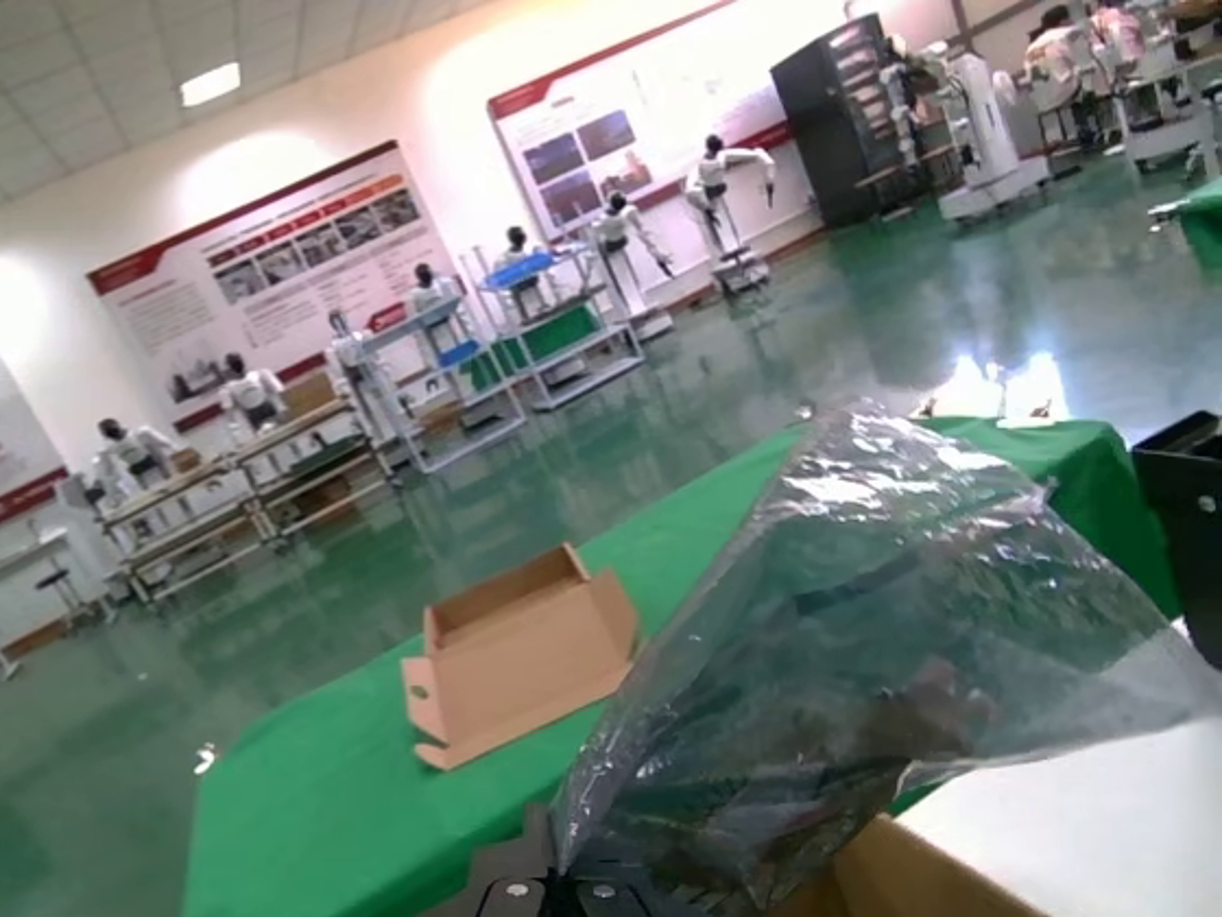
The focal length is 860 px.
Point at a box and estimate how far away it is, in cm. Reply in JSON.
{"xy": [531, 645], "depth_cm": 111.3}
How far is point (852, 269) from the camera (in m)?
6.92
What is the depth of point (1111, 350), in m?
3.36
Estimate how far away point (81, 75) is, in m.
5.97
